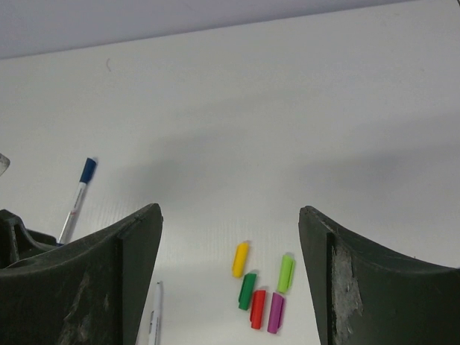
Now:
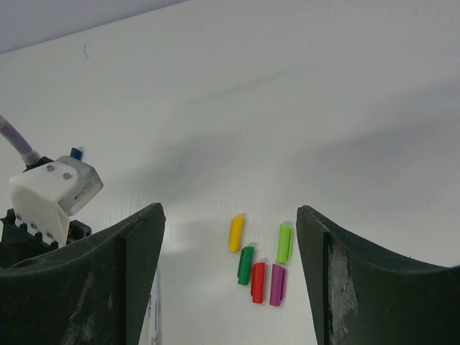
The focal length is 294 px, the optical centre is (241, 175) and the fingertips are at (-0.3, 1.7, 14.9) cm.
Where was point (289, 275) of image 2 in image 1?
[287, 305]
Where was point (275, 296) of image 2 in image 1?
[273, 323]
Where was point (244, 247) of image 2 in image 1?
[247, 274]
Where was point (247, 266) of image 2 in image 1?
[248, 292]
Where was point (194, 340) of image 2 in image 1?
out of view
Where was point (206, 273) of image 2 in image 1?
[209, 294]
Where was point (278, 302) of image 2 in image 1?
[275, 330]
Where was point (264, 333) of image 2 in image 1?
out of view
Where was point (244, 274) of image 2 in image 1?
[245, 300]
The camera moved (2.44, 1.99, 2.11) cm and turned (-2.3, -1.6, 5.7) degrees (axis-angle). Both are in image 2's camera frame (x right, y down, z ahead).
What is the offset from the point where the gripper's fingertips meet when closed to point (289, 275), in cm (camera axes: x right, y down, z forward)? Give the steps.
In image 1: (287, 305)
Lens distortion: small
With the camera's turn undone = (287, 305) rotated by (2.3, 1.6, -5.7) degrees = (307, 286)
Parallax in x = 307 − 289 = 18 px
Pixels from centre = 307 − 241 = 66 px
Depth = (focal length × move right − pixels from centre × move ahead) ÷ parallax = (294 × 2.44 − 66 × 2.11) ÷ 18 = (717.36 − 139.26) ÷ 18 = 578.1 ÷ 18 = 32.1 cm
Right of the camera ≈ 5.2 cm
Down from the camera ≈ 11.1 cm
Offset = (right, down, depth) − fingertips = (5.2, 11.1, 32.1) − (-0.3, 1.7, 14.9) = (5.5, 9.4, 17.2) cm
Is that point where the fingertips would close? no
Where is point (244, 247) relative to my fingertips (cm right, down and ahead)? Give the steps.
In image 1: (247, 274)
Lens distortion: small
With the camera's turn undone = (247, 274) rotated by (2.3, 1.6, -5.7) degrees = (264, 260)
Parallax in x = 264 − 244 = 20 px
Pixels from centre = 264 − 241 = 23 px
Depth = (focal length × move right − pixels from centre × move ahead) ÷ parallax = (294 × 2.44 − 23 × 2.11) ÷ 20 = (717.36 − 48.53) ÷ 20 = 668.83 ÷ 20 = 33.4 cm
Right of the camera = (x − centre x) × depth ÷ focal length = (244 − 241) × 33.4 ÷ 294 = 0.3 cm
Down from the camera = (y − centre y) × depth ÷ focal length = (247 − 175) × 33.4 ÷ 294 = 8.2 cm
Offset = (right, down, depth) − fingertips = (0.3, 8.2, 33.4) − (-0.3, 1.7, 14.9) = (0.6, 6.5, 18.5) cm
Is that point where the fingertips would close? no
